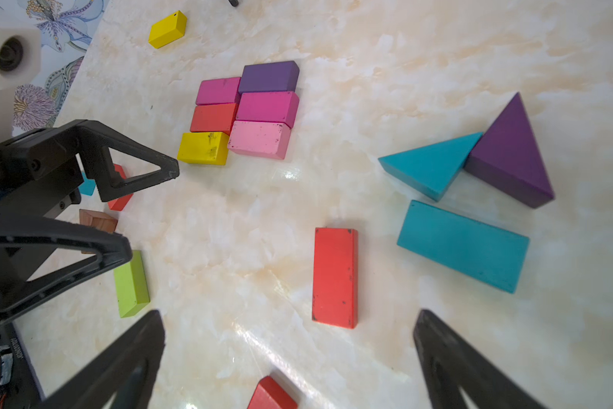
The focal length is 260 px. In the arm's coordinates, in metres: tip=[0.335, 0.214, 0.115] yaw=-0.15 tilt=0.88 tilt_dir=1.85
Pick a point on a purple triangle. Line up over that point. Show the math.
Purple triangle: at (509, 155)
Where the gripper would land: (350, 304)
Gap right in the picture: about 0.095 m
Gap up in the picture: about 0.075 m
Picture right, in the arm's axes = (cos(yaw), sin(yaw)) = (cos(-0.15), sin(-0.15)) = (0.989, -0.149)
Picture up, in the arm's axes = (-sin(yaw), cos(yaw)) = (0.149, 0.989)
Move = gap right * picture right + gap up * picture up = 0.095 * (0.989, -0.149) + 0.075 * (0.149, 0.989) = (0.105, 0.060) m
New position = tip + move = (0.335, 0.214) + (0.105, 0.060) = (0.440, 0.274) m
Length of the move = sqrt(0.105^2 + 0.060^2) = 0.121 m
Lined up already (within 0.02 m)? 0.121 >= 0.02, so no
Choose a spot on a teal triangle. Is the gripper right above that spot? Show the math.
Teal triangle: at (430, 164)
Where the gripper would land: (350, 304)
Gap right in the picture: about 0.057 m
Gap up in the picture: about 0.076 m
Picture right, in the arm's axes = (cos(yaw), sin(yaw)) = (cos(-0.15), sin(-0.15)) = (0.989, -0.149)
Picture up, in the arm's axes = (-sin(yaw), cos(yaw)) = (0.149, 0.989)
Move = gap right * picture right + gap up * picture up = 0.057 * (0.989, -0.149) + 0.076 * (0.149, 0.989) = (0.068, 0.067) m
New position = tip + move = (0.335, 0.214) + (0.068, 0.067) = (0.403, 0.281) m
Length of the move = sqrt(0.068^2 + 0.067^2) = 0.095 m
Lined up (within 0.02 m)? 0.095 >= 0.02, so no
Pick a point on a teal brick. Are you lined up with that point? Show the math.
Teal brick: at (462, 246)
Where the gripper would land: (350, 304)
Gap right in the picture: about 0.068 m
Gap up in the picture: about 0.034 m
Picture right, in the arm's axes = (cos(yaw), sin(yaw)) = (cos(-0.15), sin(-0.15)) = (0.989, -0.149)
Picture up, in the arm's axes = (-sin(yaw), cos(yaw)) = (0.149, 0.989)
Move = gap right * picture right + gap up * picture up = 0.068 * (0.989, -0.149) + 0.034 * (0.149, 0.989) = (0.072, 0.023) m
New position = tip + move = (0.335, 0.214) + (0.072, 0.023) = (0.407, 0.237) m
Length of the move = sqrt(0.072^2 + 0.023^2) = 0.076 m
Lined up (within 0.02 m)? 0.076 >= 0.02, so no
